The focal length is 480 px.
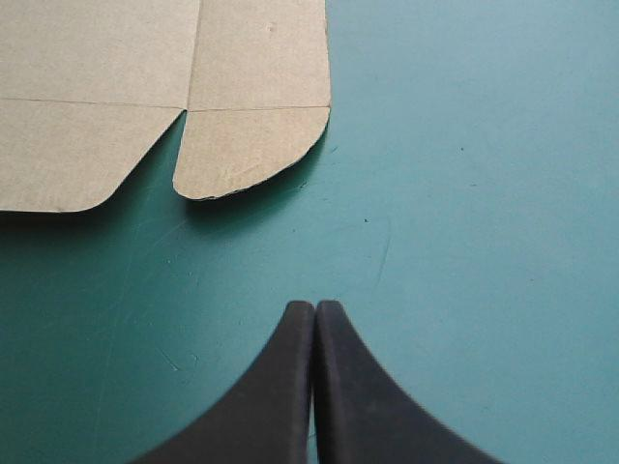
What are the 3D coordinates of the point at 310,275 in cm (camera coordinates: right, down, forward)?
(0.1, 3.6, 26.1)

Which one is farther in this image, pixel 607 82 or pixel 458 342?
pixel 607 82

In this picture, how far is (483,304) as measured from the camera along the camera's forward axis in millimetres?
249

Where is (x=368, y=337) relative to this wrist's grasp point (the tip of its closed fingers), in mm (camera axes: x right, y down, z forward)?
(29, 33, 119)

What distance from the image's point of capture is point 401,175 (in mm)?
292

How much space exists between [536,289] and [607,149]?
0.111 meters

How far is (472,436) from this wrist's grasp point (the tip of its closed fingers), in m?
0.137

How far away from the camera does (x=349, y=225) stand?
0.276 m

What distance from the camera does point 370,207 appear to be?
0.924 feet

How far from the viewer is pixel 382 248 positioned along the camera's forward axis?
267 millimetres

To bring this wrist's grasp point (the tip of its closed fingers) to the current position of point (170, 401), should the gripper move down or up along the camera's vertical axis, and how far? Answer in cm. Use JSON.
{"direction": "down", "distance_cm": 6.0}

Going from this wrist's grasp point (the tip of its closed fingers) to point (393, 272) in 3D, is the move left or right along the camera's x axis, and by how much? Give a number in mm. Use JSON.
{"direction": "right", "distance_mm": 45}

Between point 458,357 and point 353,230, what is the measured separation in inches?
3.39

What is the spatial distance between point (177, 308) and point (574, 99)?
11.10 inches

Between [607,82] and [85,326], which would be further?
[607,82]

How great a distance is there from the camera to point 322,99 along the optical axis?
0.324m

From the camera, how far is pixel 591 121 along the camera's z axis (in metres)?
0.308

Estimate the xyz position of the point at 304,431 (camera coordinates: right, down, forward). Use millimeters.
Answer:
(-1, 31, 68)

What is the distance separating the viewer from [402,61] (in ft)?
1.126

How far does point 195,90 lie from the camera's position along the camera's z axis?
0.330 metres

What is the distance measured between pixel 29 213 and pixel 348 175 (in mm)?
193

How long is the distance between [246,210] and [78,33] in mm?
211

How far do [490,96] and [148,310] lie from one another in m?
0.253

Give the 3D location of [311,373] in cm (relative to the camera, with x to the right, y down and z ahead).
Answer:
(0.1, 3.4, 10.1)
